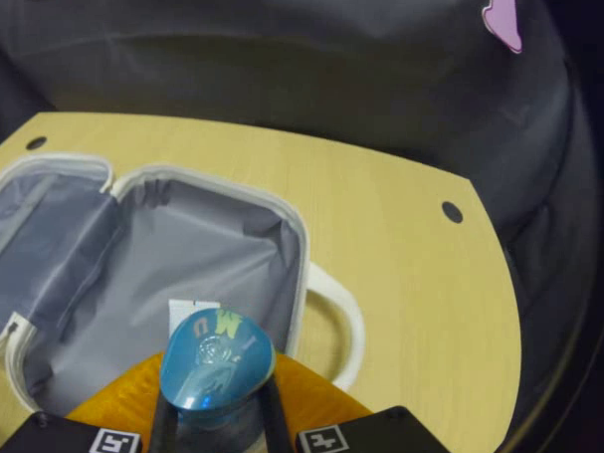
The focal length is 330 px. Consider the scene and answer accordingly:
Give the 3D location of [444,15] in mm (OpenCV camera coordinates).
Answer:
(263, -360, 353)

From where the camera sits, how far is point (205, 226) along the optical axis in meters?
0.370

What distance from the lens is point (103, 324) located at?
25.2 cm

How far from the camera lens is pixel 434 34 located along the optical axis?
1.266 feet

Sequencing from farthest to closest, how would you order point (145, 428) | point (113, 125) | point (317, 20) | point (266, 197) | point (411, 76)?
point (113, 125) → point (411, 76) → point (317, 20) → point (266, 197) → point (145, 428)

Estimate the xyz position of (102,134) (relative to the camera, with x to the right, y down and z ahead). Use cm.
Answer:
(-38.1, -20.6, 49.9)

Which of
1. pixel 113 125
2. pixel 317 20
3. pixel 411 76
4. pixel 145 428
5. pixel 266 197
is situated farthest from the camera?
pixel 113 125

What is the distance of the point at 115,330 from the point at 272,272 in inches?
7.11

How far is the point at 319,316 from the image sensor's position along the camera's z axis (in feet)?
1.085

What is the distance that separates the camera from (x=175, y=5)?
386mm

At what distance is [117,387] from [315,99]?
549 millimetres

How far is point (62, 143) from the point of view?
46.1cm

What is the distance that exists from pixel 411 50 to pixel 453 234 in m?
0.335

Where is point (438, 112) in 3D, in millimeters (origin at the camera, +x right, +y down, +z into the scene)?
(265, -225, 505)

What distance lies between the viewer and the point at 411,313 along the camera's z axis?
1.160 feet

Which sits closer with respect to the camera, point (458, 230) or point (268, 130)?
point (458, 230)

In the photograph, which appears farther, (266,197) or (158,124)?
(158,124)

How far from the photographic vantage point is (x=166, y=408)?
0.083 meters

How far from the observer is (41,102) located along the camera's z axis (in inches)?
21.83

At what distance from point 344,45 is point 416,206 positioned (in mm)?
313

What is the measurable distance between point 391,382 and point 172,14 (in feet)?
2.278

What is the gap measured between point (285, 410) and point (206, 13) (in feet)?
1.925
